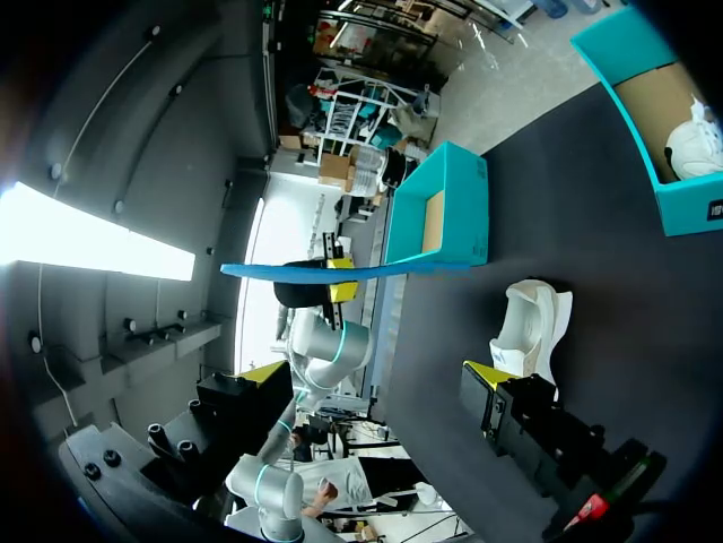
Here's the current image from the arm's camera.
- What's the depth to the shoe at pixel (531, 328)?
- roughly 0.34 m
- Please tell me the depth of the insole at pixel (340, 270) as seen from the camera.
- roughly 0.20 m
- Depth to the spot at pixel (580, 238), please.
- roughly 0.29 m
